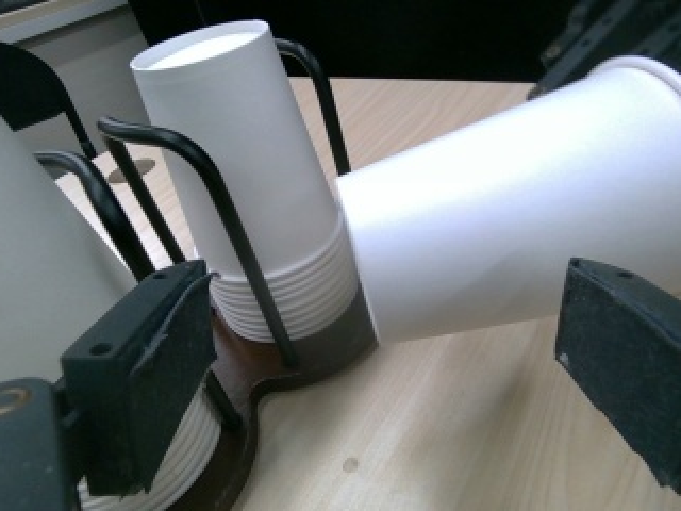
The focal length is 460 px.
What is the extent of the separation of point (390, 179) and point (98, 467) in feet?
0.299

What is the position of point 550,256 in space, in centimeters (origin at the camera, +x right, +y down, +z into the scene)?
(5.3, 0.0, 11.7)

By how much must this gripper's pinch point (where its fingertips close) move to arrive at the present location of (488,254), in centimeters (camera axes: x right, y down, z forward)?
(2.8, -0.7, 0.4)

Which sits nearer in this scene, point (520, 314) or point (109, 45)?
point (520, 314)

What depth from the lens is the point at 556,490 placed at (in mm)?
163

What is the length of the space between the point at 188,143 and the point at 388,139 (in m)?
0.279

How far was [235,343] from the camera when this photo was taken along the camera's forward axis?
0.757 ft

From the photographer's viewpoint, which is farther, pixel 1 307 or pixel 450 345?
pixel 450 345

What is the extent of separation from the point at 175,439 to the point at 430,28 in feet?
3.691

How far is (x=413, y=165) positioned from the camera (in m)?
0.125

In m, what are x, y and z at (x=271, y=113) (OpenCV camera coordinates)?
(-0.026, -0.053, 0.172)

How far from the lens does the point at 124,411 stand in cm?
6.5

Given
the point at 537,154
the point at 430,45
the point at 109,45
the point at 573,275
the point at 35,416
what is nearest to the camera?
the point at 35,416

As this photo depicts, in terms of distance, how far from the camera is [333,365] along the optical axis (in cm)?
21.4

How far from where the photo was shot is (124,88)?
61.42 inches

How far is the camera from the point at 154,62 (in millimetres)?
173

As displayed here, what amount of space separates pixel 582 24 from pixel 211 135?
0.149m

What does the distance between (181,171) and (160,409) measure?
12.4 centimetres

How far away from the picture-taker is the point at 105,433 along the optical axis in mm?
66

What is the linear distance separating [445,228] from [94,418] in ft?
0.281

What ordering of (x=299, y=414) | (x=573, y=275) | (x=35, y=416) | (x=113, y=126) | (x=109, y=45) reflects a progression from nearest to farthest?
1. (x=35, y=416)
2. (x=573, y=275)
3. (x=113, y=126)
4. (x=299, y=414)
5. (x=109, y=45)

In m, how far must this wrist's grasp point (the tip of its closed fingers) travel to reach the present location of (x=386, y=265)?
0.007

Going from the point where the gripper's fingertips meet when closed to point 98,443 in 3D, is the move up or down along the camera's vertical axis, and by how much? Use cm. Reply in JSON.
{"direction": "down", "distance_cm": 2.1}

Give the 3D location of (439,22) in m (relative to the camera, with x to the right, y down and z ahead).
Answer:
(0.229, -0.539, 1.060)

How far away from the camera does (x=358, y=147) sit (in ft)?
1.319

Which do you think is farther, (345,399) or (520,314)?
(345,399)

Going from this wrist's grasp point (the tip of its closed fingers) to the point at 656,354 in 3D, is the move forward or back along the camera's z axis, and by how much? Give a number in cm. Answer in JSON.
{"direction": "back", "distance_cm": 4.2}
